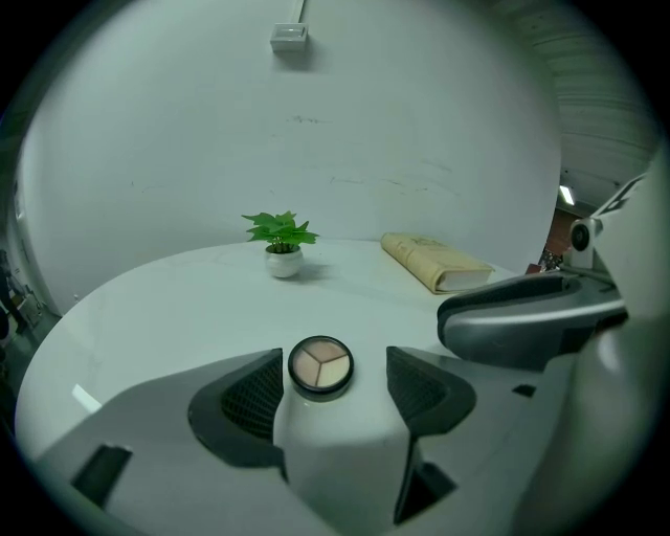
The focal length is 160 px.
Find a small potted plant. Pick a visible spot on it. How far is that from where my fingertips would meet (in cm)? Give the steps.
Where the fingertips would meet: pixel (343, 342), depth ≈ 11.0 cm
Small potted plant: pixel (277, 229), depth ≈ 18.2 cm
Forward = object depth - fingertip depth = 18.2 - 11.0 = 7.2 cm
Right of the fingertips ≈ -7.5 cm
Down from the fingertips ≈ -10.2 cm
Total distance = √(forward² + right² + down²) = √(7.2² + (-7.5)² + (-10.2)²) = 14.6 cm
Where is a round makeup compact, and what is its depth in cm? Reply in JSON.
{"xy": [319, 361], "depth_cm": 10.9}
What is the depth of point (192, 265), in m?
0.262
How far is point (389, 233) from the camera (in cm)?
39.5
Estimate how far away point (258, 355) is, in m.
0.075
